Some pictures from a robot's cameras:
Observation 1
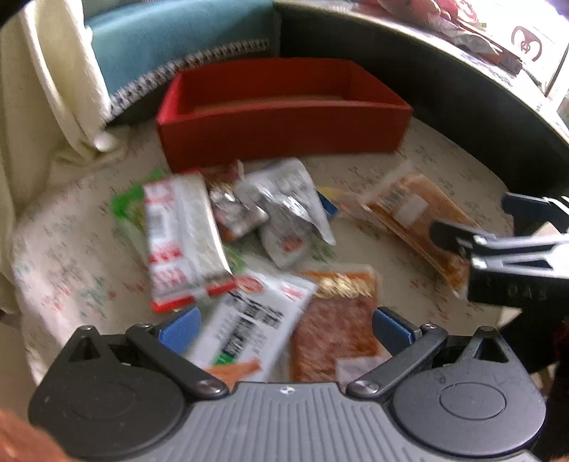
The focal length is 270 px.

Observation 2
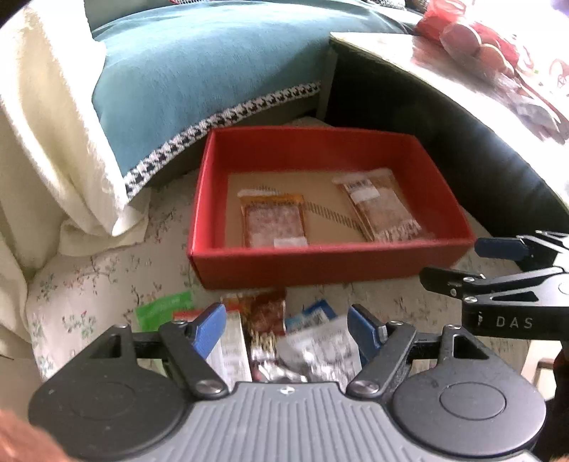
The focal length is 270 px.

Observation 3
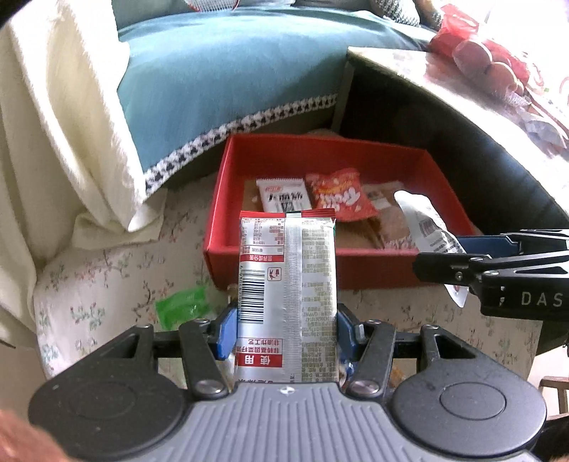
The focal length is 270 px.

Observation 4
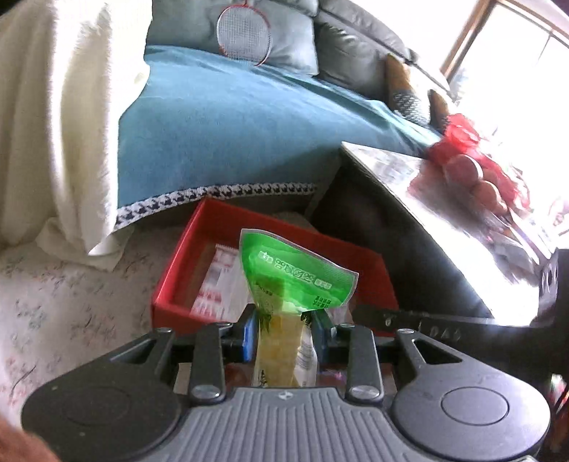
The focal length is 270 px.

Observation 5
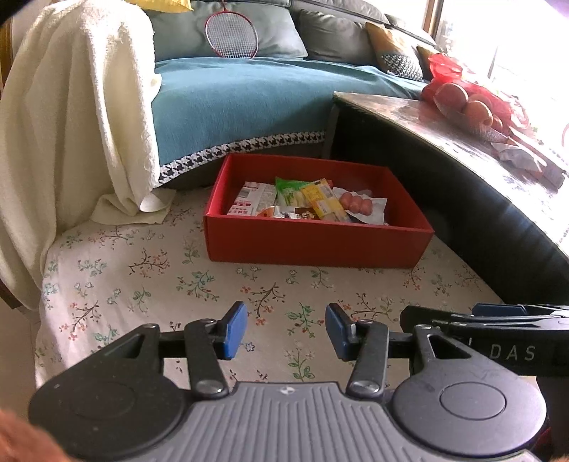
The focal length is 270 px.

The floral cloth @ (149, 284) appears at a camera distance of 27.9 centimetres.
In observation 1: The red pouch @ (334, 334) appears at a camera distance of 18.7 centimetres.
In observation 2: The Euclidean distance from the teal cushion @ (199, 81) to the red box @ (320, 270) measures 23.9 centimetres.
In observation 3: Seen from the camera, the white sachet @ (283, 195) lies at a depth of 31.8 centimetres.
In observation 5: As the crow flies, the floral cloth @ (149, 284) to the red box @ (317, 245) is 20.1 centimetres.
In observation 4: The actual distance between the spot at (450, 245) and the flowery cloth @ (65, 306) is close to 50.4 centimetres.
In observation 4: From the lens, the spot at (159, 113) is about 29.1 centimetres away.
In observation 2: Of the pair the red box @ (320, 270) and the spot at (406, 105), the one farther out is the spot at (406, 105).
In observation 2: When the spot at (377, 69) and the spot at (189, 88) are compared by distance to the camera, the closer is the spot at (189, 88).
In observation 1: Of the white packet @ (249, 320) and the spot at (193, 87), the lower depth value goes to the white packet @ (249, 320).
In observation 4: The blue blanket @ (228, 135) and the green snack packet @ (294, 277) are 24.9 centimetres apart.
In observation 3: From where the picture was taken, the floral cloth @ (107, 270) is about 25.5 centimetres away.
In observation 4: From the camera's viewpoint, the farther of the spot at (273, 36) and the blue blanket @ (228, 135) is the spot at (273, 36).
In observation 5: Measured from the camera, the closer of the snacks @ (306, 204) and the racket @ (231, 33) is the snacks.
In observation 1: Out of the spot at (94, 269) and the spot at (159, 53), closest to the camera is the spot at (94, 269).
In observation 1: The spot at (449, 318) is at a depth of 20.9 centimetres.
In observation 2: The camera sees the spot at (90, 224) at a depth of 22.0 centimetres.
